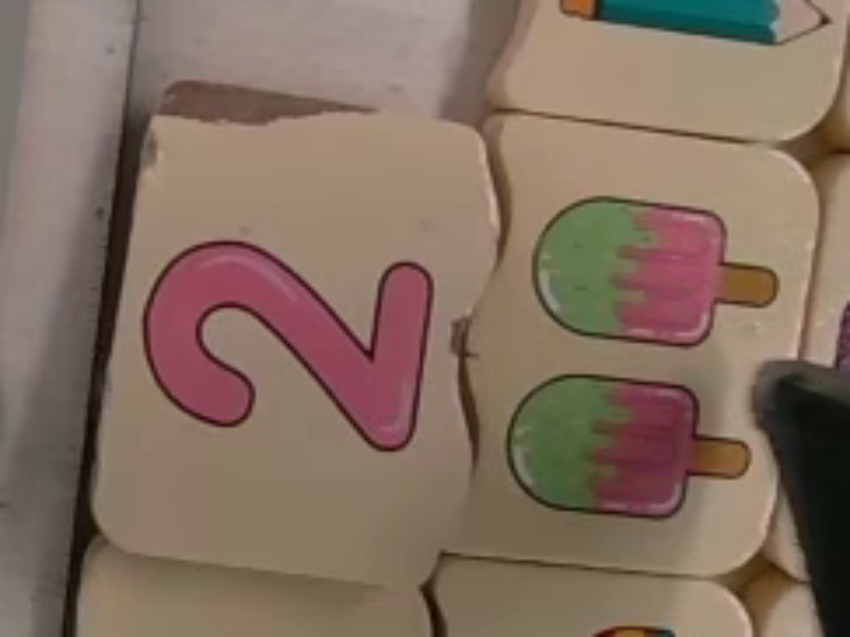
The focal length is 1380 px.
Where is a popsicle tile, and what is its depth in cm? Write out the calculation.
Pixel: (631, 358)
Edges: (614, 566), (656, 134)
Size in the image = √((656 - 614)² + (566 - 134)²) = 434 px
Real size ≈ 3.5 cm
Distance from the camera = focal length · real size / size in the image = 1380 · 3.5 / 434 = 11.1 cm
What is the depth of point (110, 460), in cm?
10.2
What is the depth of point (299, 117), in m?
0.105
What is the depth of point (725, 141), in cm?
10.9
